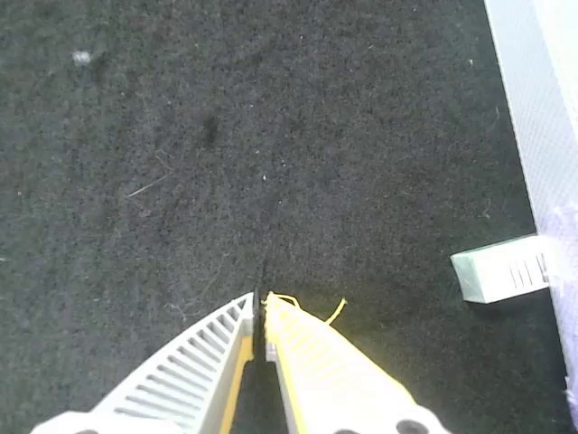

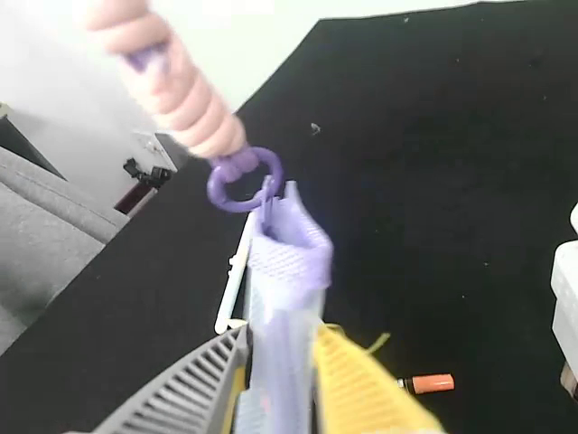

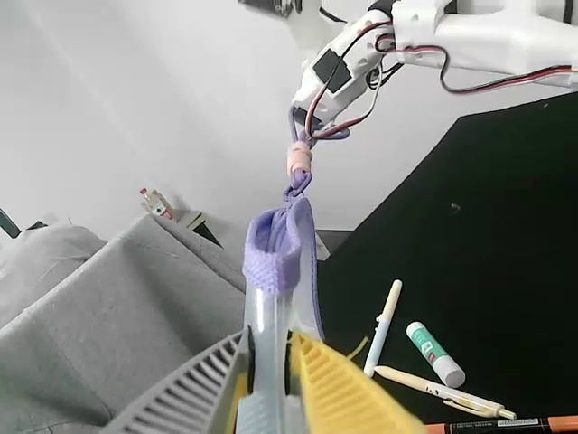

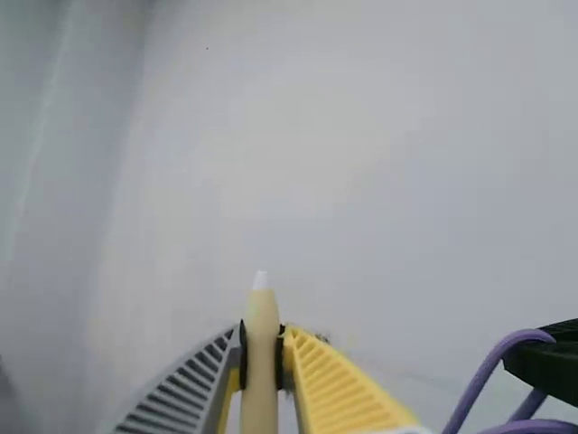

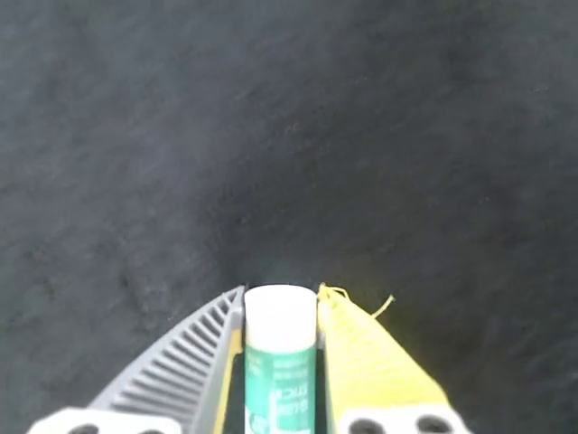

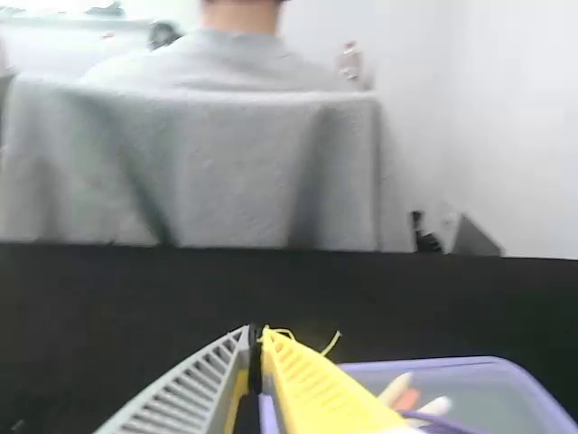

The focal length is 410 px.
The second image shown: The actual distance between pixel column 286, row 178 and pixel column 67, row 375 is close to 0.311 metres.
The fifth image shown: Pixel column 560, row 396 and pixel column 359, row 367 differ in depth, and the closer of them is pixel column 359, row 367.
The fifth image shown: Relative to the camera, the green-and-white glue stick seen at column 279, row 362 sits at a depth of 0.112 metres.
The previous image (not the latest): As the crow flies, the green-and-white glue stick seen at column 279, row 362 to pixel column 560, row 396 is 0.109 metres.
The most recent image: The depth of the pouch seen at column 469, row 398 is 0.327 metres.
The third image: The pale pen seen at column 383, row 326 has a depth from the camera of 0.488 metres.
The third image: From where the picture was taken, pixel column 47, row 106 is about 1.869 metres away.
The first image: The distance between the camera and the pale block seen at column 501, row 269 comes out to 0.144 metres.
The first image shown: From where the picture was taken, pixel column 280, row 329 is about 0.114 metres away.
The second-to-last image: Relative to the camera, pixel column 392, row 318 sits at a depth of 0.145 metres.
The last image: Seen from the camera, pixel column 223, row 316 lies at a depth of 0.409 metres.
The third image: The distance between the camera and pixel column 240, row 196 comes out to 2.047 metres.
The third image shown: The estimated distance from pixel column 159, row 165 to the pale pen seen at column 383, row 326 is 1.707 metres.
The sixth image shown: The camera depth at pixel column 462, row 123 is 1.678 metres.
